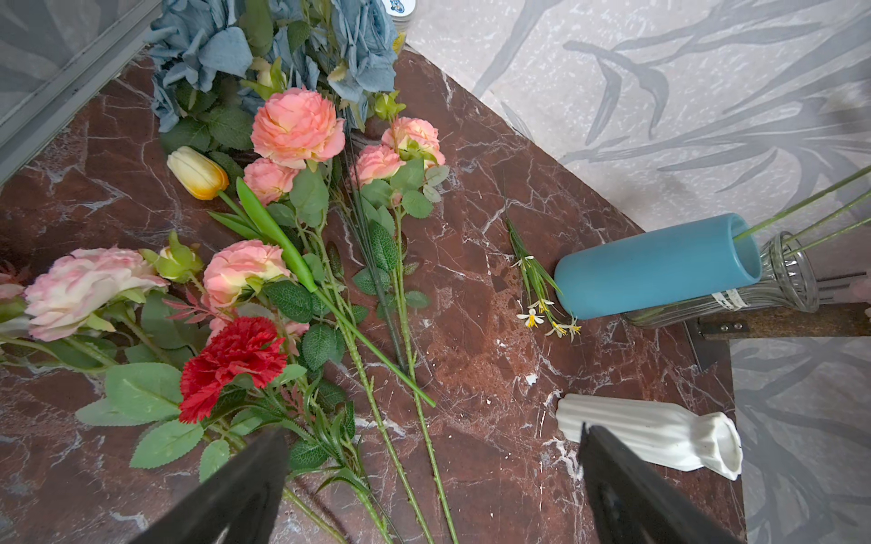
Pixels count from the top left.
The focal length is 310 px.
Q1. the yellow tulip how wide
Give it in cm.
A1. 3.1 cm

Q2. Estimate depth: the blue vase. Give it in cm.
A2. 35.7 cm

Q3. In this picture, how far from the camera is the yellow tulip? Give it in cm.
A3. 26.0 cm

